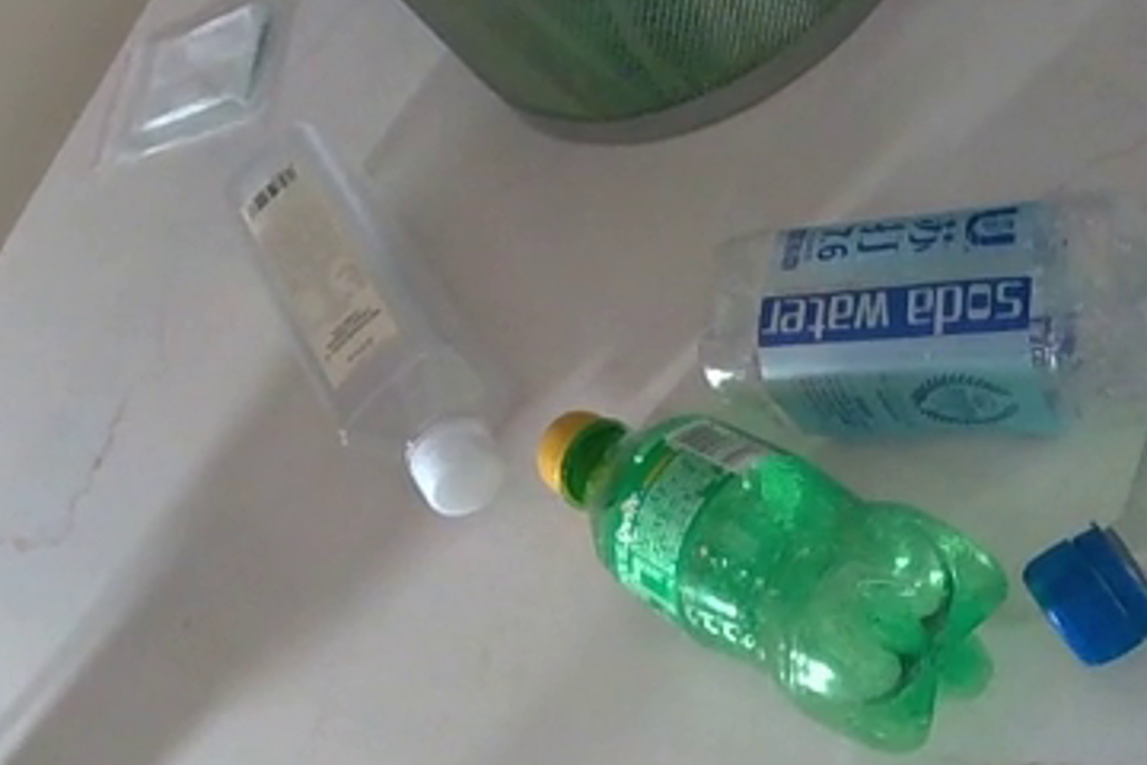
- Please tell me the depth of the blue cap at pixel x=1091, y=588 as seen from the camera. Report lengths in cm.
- about 30.2cm
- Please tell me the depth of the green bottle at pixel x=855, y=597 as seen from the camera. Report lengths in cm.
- about 31.3cm
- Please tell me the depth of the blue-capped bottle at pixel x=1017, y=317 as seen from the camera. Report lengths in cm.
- about 32.7cm
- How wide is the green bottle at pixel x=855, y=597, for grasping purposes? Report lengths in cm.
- about 5.6cm
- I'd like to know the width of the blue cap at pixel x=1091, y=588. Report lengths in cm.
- about 2.4cm
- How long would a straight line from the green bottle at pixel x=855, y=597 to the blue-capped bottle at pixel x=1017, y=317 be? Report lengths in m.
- about 0.086m
